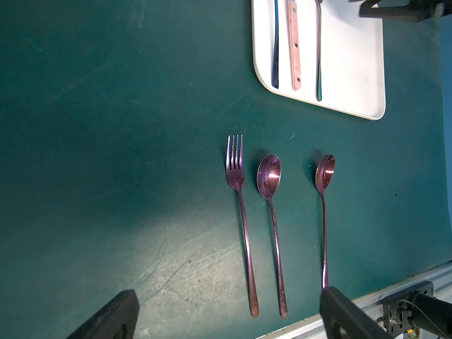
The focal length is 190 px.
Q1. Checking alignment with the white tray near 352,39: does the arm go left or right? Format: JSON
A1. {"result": "right"}

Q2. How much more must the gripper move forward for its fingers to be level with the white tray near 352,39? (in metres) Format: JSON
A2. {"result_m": 0.345}

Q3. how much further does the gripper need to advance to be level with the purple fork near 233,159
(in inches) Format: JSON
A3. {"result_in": 6.1}

